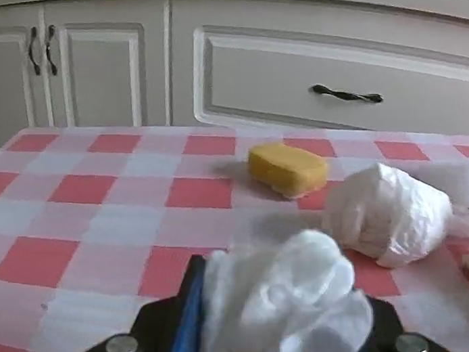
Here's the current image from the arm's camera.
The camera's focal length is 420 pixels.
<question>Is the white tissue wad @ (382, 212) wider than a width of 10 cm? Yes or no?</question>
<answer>No</answer>
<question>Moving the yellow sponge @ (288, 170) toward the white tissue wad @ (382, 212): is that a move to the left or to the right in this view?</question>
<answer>Right</answer>
